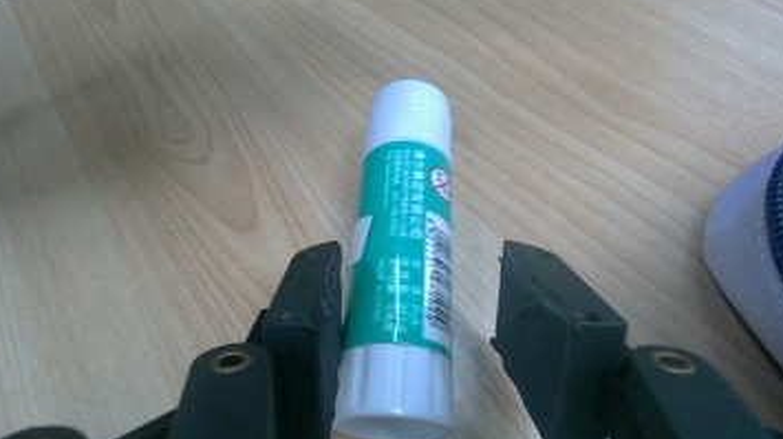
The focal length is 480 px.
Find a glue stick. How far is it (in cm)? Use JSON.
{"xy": [395, 389], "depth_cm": 9.1}
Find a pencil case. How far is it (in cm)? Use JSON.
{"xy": [775, 234], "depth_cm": 8.7}
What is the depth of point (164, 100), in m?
0.184
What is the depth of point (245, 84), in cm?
18.5
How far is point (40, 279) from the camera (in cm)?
14.2
